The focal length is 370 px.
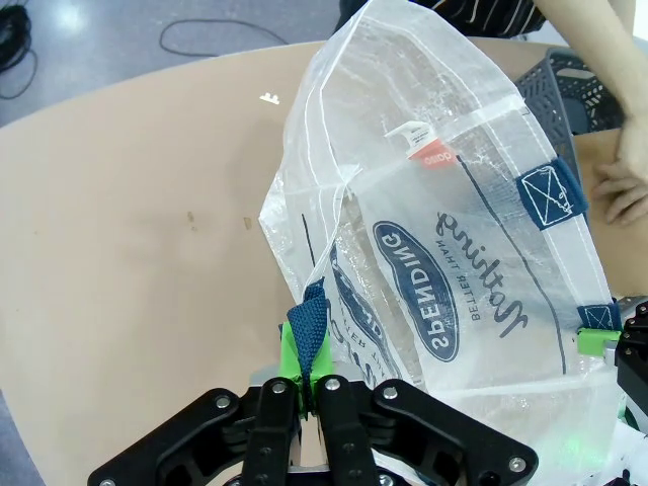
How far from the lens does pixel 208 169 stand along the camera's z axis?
361 mm

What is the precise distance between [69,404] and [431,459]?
0.422 m

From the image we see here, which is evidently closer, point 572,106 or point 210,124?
point 210,124

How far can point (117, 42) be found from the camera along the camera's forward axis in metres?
1.147

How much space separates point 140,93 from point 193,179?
12.3cm

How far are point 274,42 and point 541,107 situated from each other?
118.3cm

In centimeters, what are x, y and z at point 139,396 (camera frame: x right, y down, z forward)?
(-20.0, 16.1, 34.2)

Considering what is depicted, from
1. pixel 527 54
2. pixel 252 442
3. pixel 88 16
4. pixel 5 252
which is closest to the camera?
pixel 252 442

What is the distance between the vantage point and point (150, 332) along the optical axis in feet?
1.139

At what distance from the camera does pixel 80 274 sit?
1.099ft

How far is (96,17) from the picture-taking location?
1.128m

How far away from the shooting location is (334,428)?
0.084m

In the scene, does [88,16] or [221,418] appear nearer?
[221,418]

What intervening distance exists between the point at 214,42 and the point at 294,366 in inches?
56.13

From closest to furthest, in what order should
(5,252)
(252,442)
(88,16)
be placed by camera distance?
(252,442) → (5,252) → (88,16)

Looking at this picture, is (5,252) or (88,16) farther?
(88,16)

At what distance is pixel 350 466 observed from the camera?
71 mm

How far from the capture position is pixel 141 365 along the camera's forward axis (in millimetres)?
344

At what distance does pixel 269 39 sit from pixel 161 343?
1.267 metres

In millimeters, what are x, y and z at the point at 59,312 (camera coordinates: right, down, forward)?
(-293, 71, 329)

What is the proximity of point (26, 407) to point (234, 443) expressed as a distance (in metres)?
0.427

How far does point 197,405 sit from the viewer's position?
0.096 meters

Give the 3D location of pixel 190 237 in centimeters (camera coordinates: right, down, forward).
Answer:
(-13.5, -1.1, 35.7)
